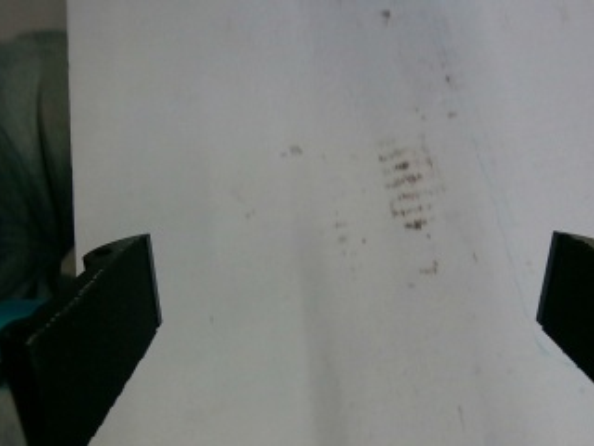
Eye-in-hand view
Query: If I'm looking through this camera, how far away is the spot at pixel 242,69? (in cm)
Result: 31.9 cm
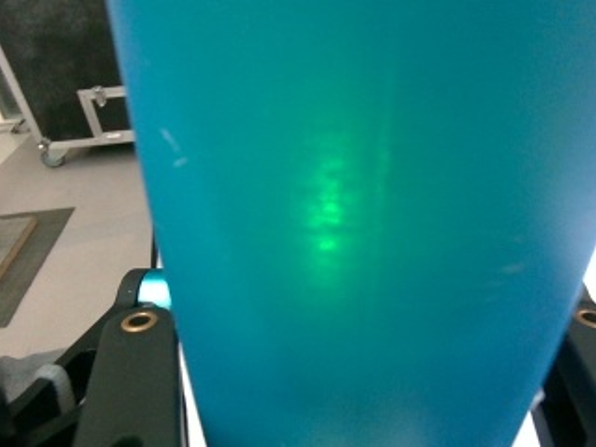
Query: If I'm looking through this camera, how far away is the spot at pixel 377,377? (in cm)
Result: 5.5 cm
